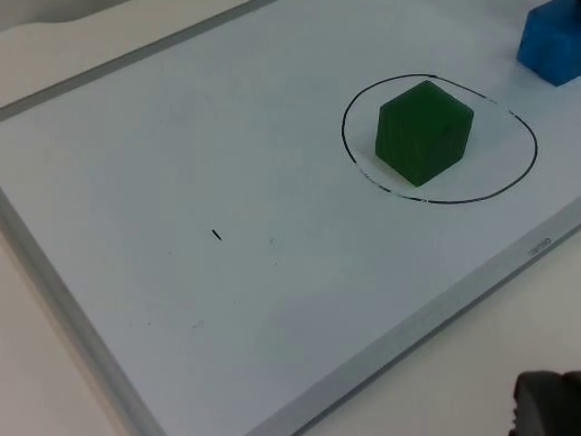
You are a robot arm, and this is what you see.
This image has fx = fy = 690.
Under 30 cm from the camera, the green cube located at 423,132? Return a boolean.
False
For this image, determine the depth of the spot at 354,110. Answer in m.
0.591 m.
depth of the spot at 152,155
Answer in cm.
56.1 cm.
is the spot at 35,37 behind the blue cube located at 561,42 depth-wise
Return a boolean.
True
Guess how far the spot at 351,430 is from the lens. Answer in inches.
15.8 in.
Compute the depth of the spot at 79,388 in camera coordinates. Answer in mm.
424 mm.
